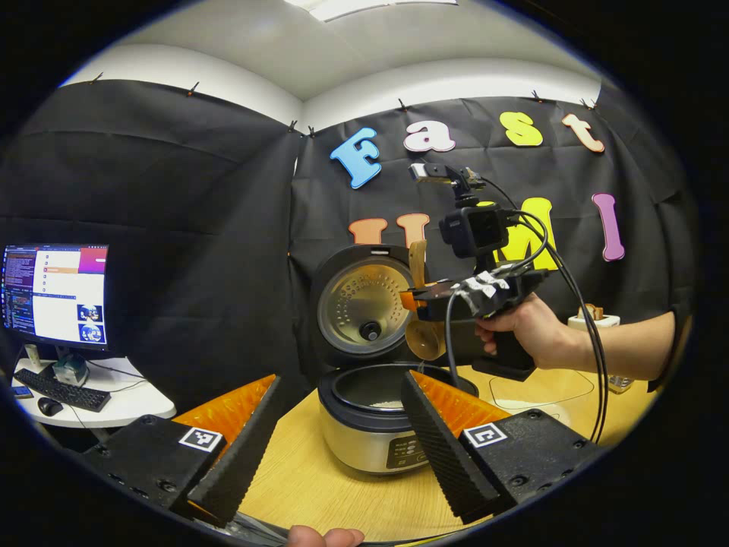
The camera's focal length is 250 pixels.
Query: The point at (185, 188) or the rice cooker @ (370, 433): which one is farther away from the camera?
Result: I think the point at (185, 188).
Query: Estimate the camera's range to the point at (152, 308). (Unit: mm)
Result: Estimated at 558 millimeters.
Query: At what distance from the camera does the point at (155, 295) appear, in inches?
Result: Maybe 22 inches.
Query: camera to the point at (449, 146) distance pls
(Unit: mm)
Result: It's roughly 817 millimeters from the lens.
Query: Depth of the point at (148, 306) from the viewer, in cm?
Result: I'd say 55 centimeters.
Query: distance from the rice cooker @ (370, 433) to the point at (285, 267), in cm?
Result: About 87 centimeters.
